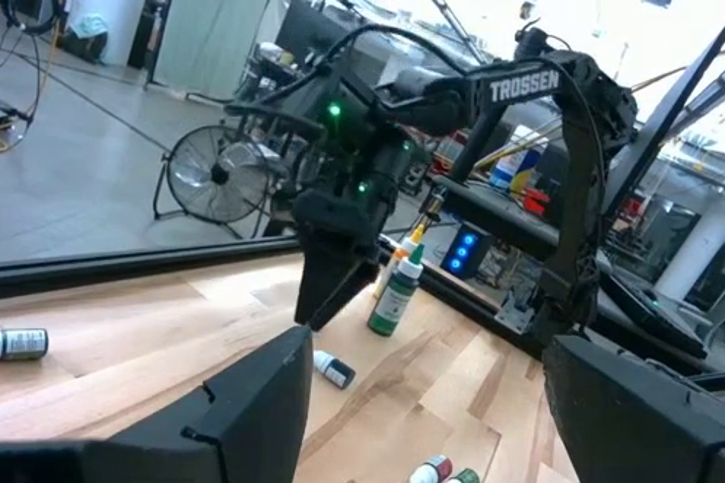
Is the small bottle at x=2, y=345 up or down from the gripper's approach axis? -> Shift down.
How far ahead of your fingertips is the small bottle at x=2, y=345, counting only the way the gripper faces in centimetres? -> The small bottle at x=2, y=345 is 16.6 centimeters ahead.
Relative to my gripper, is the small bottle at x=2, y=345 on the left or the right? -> Going by the photo, left.
